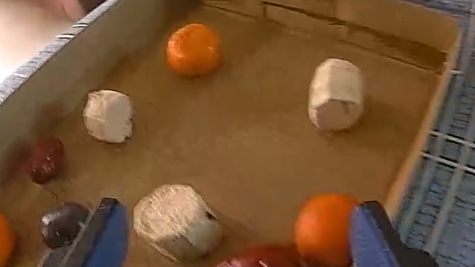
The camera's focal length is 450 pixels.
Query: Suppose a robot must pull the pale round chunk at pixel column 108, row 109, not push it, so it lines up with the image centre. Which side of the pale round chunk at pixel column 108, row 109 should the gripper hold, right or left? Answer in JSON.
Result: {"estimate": "right"}
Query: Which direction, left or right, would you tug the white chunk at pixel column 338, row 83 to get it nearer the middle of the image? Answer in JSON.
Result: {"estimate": "left"}
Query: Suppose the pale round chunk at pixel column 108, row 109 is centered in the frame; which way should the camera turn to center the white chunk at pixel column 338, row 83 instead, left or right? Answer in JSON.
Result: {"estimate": "right"}
